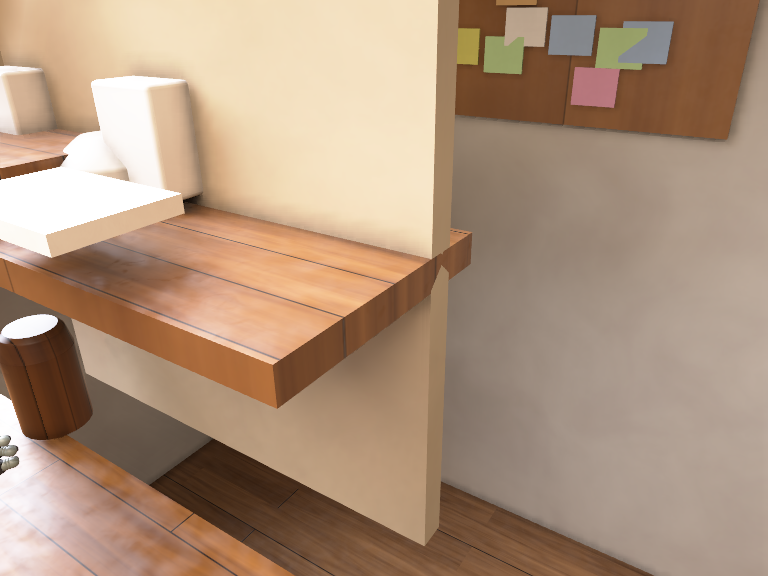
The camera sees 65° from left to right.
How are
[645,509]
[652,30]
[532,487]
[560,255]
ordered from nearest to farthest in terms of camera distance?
[652,30], [560,255], [645,509], [532,487]

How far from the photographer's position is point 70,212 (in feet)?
2.189

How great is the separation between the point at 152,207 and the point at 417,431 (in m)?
0.496

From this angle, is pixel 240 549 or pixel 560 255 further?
pixel 560 255

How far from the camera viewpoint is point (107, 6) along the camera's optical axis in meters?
0.951

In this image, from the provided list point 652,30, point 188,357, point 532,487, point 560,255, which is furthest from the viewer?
point 532,487

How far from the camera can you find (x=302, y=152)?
836mm

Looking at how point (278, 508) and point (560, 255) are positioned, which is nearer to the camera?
point (560, 255)

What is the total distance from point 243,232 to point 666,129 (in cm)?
124.1

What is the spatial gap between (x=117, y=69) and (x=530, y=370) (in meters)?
1.630

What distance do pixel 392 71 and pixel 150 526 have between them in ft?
2.771

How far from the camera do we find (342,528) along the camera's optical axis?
236.8 cm

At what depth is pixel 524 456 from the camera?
2.291 m

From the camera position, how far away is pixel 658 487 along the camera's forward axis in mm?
2020

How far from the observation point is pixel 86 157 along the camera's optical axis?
3.101 feet

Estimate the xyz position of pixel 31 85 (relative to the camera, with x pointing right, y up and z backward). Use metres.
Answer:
(-0.648, 0.372, -1.101)

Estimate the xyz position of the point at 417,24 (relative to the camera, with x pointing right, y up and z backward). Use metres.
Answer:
(0.038, 0.296, -0.674)

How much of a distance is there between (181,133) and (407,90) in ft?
1.317

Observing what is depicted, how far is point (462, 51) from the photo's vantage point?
181.9cm

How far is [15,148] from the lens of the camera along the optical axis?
100.0cm

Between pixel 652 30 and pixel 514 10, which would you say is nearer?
pixel 652 30

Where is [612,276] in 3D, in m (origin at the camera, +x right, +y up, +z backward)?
(0.702, 0.035, -1.842)

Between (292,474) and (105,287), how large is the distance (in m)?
0.581
